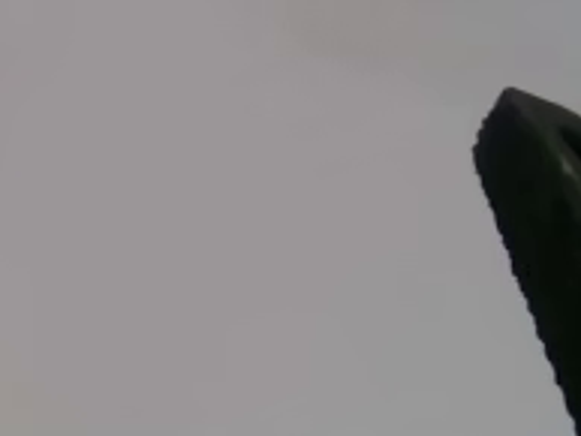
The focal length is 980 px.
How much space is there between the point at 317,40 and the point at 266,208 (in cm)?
11.1

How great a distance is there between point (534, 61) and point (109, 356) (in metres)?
0.237

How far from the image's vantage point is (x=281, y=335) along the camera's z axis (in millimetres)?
319

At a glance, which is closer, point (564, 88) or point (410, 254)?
point (410, 254)

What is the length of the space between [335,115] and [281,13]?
0.244 feet

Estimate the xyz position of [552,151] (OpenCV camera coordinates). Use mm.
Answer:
(26, -7, 112)

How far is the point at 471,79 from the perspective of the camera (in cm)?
43.1

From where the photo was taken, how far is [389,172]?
15.00 inches

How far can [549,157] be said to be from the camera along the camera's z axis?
11.3cm

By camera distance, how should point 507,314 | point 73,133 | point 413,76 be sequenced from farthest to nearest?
point 413,76 → point 73,133 → point 507,314

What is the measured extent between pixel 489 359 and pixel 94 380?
0.394ft

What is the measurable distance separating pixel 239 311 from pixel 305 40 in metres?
0.159

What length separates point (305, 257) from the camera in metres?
0.344

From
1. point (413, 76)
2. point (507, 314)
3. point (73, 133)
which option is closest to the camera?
point (507, 314)

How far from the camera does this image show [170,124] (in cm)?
38.5

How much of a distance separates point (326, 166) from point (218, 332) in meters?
0.091

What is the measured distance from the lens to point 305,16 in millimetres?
450

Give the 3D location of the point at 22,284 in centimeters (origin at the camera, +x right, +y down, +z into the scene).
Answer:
(-8.8, 2.3, 31.6)

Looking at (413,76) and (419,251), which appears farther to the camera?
(413,76)

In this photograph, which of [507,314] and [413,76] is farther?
[413,76]

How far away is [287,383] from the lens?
306 mm

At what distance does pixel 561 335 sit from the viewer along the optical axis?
0.111 meters

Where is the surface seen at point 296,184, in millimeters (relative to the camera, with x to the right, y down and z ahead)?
(1, -12, 370)
